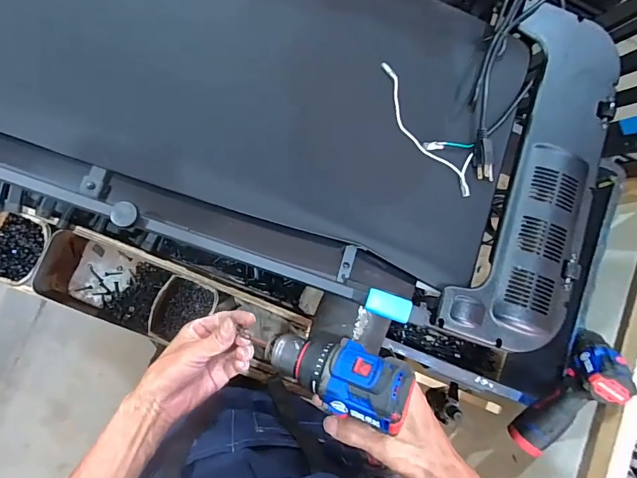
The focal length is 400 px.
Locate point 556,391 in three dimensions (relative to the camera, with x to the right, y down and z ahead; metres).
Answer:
(0.374, 0.242, 0.667)

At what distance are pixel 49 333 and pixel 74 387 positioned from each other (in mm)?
199

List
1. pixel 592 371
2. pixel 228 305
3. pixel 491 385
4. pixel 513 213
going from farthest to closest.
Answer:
pixel 228 305, pixel 491 385, pixel 592 371, pixel 513 213

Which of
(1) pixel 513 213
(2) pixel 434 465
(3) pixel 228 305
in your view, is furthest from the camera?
(3) pixel 228 305

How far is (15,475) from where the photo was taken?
3.653 ft

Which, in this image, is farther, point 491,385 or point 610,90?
point 491,385

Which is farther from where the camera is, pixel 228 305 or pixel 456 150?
pixel 228 305

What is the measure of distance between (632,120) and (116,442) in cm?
92.1

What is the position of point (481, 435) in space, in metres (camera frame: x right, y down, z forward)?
(0.333, 0.408, 0.860)

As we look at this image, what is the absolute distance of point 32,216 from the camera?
658mm

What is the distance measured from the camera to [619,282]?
32.74 inches

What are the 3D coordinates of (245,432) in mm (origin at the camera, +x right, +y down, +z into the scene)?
(-87, 227, 457)

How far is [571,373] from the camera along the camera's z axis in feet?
2.223

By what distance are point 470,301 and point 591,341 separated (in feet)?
1.071

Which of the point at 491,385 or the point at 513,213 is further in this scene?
the point at 491,385

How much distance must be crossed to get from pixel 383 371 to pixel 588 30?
1.906ft

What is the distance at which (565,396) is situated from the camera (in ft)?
2.154

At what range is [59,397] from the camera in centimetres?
120.6

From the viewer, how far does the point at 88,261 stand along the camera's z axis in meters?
0.739

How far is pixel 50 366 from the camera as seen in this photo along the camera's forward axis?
1.200 meters

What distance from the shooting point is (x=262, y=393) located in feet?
2.106

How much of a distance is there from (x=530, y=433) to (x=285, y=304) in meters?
0.469

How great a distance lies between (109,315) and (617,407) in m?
0.864
